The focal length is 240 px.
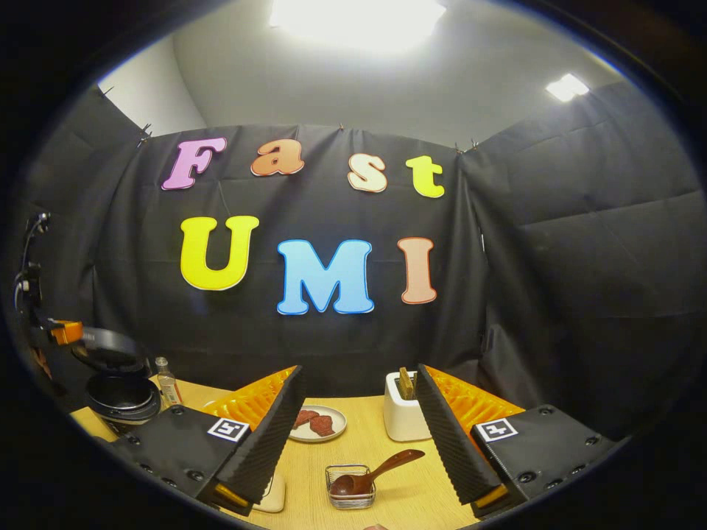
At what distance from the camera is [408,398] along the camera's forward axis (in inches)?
17.80

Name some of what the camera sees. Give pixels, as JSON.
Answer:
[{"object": "rice cooker", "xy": [121, 386]}, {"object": "wire chopstick holder", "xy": [351, 502]}]

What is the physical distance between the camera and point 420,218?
1.01 meters

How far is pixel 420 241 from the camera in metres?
0.97

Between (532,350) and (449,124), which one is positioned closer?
(532,350)

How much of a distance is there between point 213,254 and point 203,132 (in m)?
0.82

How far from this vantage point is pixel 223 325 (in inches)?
29.27

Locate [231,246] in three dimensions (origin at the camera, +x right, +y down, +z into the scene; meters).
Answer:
(-0.454, -0.078, 0.795)

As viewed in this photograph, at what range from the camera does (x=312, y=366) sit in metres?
0.79

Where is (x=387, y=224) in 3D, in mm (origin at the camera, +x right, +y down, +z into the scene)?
(140, -194, 967)

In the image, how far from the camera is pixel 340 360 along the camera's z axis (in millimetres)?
815

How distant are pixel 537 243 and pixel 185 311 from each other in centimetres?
139.8

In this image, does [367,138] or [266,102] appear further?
[266,102]

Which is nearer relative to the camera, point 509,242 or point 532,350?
point 532,350

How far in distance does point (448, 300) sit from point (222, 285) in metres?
0.90

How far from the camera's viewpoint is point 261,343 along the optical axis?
770 millimetres

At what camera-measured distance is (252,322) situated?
30.49 inches

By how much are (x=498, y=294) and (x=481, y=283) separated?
0.10 metres
